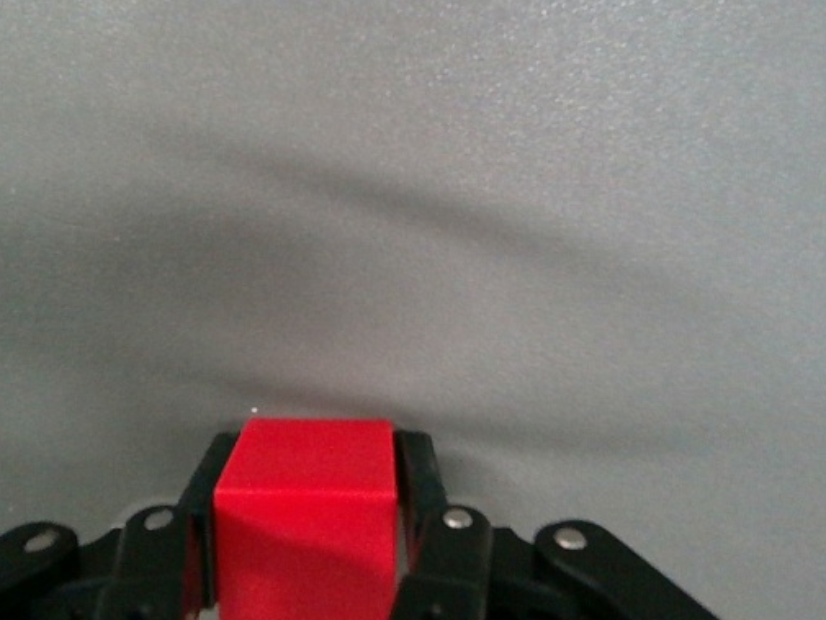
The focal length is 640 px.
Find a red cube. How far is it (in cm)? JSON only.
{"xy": [308, 488], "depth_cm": 12.4}
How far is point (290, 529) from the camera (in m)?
0.123
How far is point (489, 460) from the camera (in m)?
0.158
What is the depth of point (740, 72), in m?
0.147
